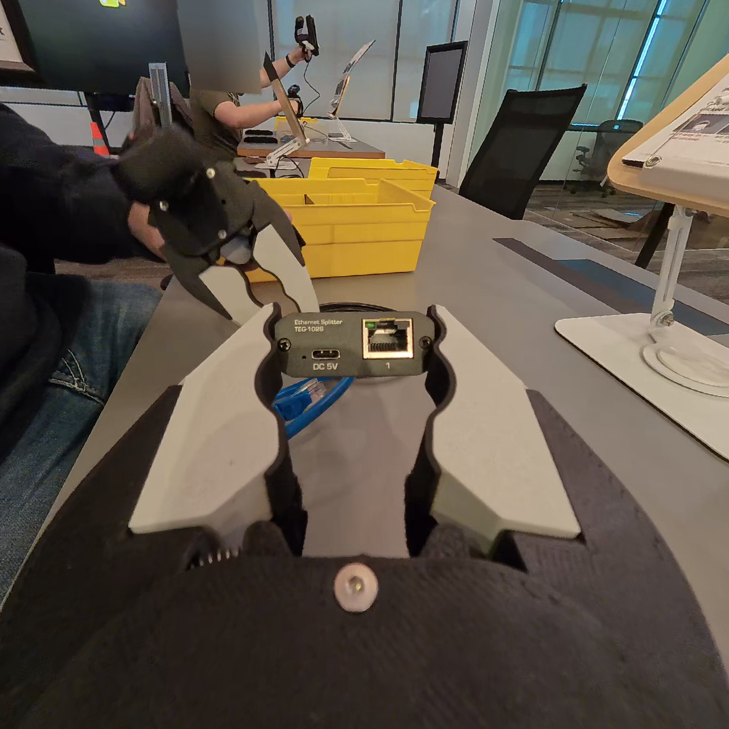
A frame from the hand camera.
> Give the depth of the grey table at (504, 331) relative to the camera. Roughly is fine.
Roughly 0.42 metres.
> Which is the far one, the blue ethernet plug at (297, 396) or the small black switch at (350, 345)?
The blue ethernet plug.
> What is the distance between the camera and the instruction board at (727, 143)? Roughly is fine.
Roughly 0.30 metres.
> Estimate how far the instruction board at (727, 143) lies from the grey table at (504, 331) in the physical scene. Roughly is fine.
Roughly 0.24 metres.
